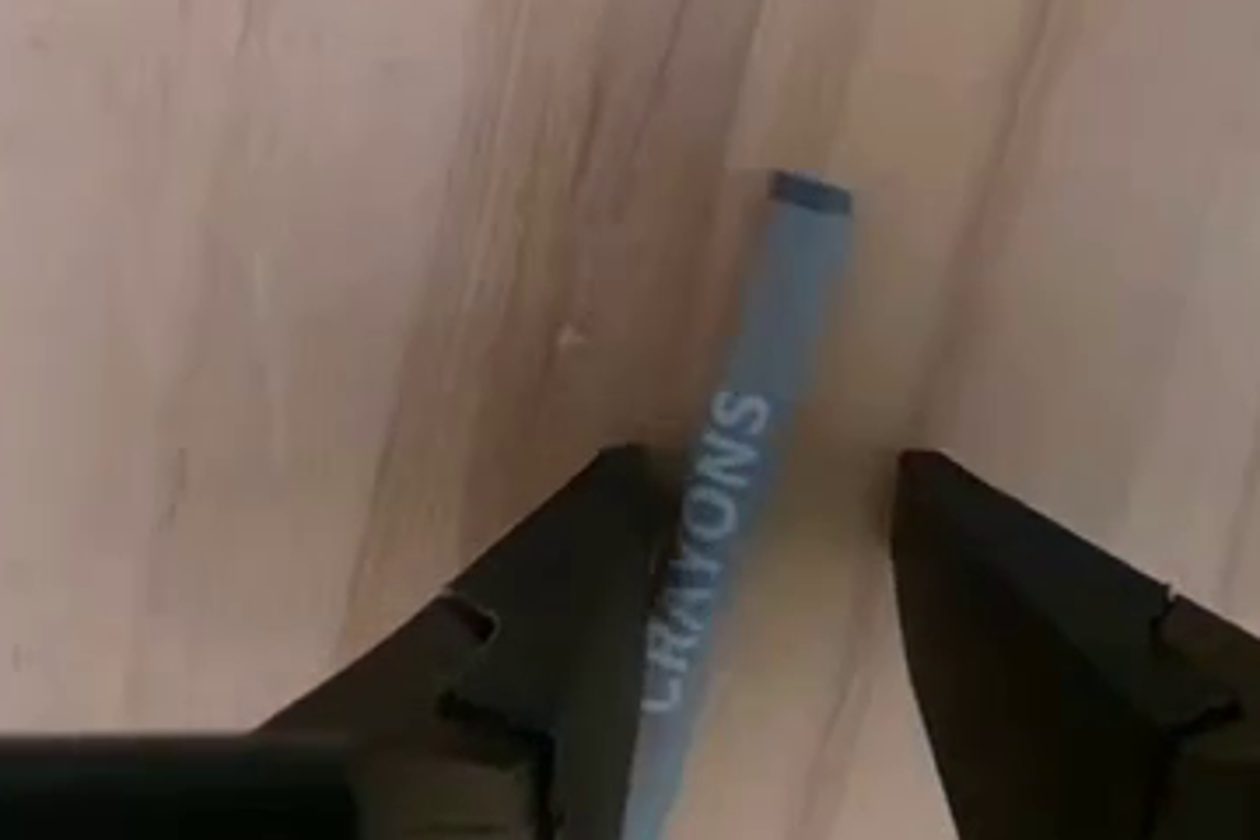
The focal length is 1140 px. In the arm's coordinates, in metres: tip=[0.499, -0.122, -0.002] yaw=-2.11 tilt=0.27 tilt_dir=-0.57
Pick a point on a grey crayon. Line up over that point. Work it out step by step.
Grey crayon: pixel (719, 470)
Where the gripper would land: (782, 496)
Gap right in the image ≈ -0.006 m
Gap up in the image ≈ 0.004 m
Image right, in the arm's axes = (cos(yaw), sin(yaw)) = (cos(-2.11), sin(-2.11)) = (-0.513, -0.858)
Image up, in the arm's axes = (-sin(yaw), cos(yaw)) = (0.858, -0.513)
Move = gap right * image right + gap up * image up = -0.006 * (-0.513, -0.858) + 0.004 * (0.858, -0.513) = (0.007, 0.003) m
New position = tip + move = (0.499, -0.122) + (0.007, 0.003) = (0.506, -0.119) m
Distance to move = sqrt(0.007^2 + 0.003^2) = 0.008 m
Lined up already (within 0.02 m)? 0.008 < 0.02, so yes
